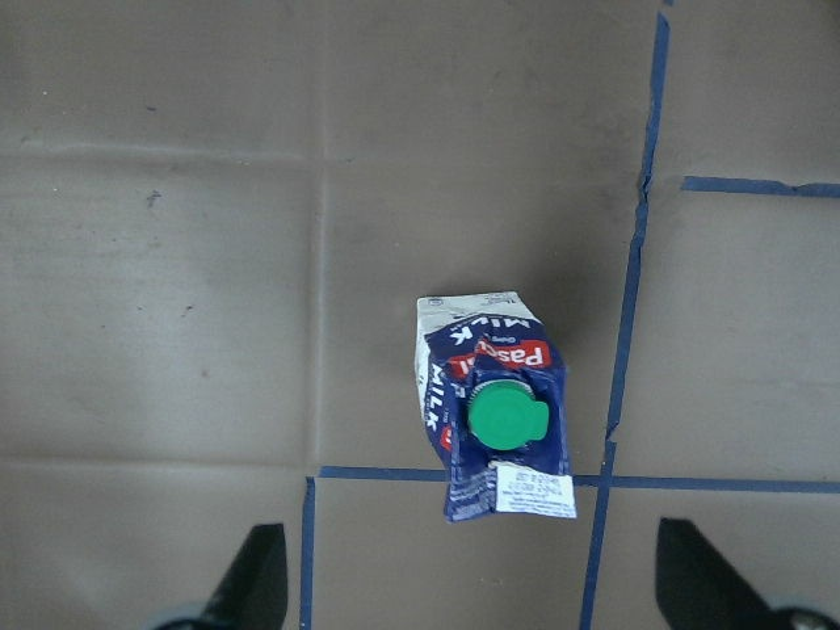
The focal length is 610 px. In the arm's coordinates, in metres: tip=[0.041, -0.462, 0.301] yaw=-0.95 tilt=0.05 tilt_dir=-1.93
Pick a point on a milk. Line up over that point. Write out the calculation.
Milk: pixel (499, 408)
Where the gripper would land: (441, 398)
Offset right in the image ≈ 0.025 m
Offset up in the image ≈ -0.002 m
Image right, in the arm's axes = (cos(yaw), sin(yaw)) = (cos(-0.95), sin(-0.95)) = (0.582, -0.813)
Image up, in the arm's axes = (-sin(yaw), cos(yaw)) = (0.813, 0.582)
Move = offset right * image right + offset up * image up = 0.025 * (0.582, -0.813) + (-0.002) * (0.813, 0.582) = (0.013, -0.021) m
Target = tip + move = (0.041, -0.462) + (0.013, -0.021) = (0.054, -0.483) m
Length of the move = sqrt(0.013^2 + (-0.021)^2) = 0.025 m
Lined up to begin with (within 0.02 m)? 0.025 >= 0.02, so no
